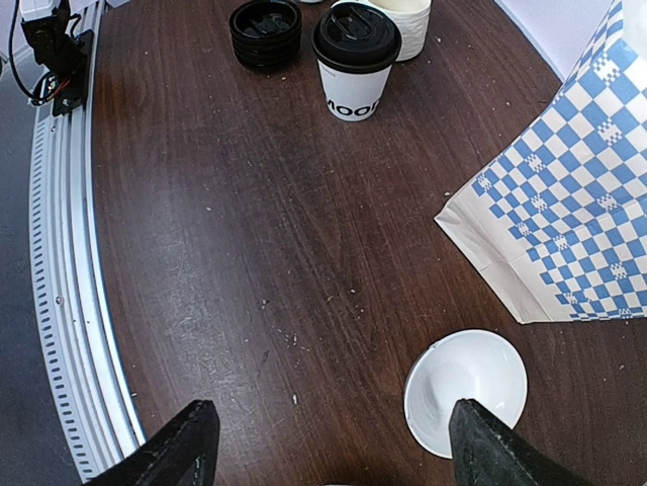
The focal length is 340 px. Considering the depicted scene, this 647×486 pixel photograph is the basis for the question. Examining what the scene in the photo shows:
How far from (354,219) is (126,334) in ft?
0.942

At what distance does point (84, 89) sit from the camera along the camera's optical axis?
0.409 metres

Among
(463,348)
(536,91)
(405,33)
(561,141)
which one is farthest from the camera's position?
(536,91)

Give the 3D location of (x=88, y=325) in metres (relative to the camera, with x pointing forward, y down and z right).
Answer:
(0.333, 0.102, -0.288)

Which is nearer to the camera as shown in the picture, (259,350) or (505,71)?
(259,350)

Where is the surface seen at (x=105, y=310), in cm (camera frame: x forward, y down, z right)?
(33.8, 8.2, -26.1)

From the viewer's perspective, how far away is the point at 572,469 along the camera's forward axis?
11.15 inches

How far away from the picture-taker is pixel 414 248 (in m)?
0.354

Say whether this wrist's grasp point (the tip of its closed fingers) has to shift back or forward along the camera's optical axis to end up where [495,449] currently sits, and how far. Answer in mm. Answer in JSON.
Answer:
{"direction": "back", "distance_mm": 27}

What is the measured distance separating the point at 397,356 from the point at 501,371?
105mm

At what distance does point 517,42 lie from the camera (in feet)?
1.431

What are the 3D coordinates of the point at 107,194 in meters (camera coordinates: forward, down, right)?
(0.374, -0.058, -0.283)

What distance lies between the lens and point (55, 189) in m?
0.376

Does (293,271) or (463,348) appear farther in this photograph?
(293,271)

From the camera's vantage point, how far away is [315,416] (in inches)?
12.31

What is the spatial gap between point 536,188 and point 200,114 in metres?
0.384

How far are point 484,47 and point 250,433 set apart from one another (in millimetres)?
598

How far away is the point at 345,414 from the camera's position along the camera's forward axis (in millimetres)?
313

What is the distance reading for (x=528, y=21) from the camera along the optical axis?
17.69 inches

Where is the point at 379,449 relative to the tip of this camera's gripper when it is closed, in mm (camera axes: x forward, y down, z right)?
(211, 158, 50)

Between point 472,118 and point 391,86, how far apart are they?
11.2 cm

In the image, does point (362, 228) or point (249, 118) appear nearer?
point (362, 228)

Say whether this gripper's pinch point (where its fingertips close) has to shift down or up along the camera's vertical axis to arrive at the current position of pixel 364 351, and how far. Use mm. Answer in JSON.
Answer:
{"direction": "down", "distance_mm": 56}

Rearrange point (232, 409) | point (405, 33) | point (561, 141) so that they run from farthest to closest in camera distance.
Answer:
point (405, 33) → point (232, 409) → point (561, 141)

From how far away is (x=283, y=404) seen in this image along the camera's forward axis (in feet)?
1.036

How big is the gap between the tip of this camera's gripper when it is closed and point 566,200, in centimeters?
18.8

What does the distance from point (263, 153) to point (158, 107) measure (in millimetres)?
177
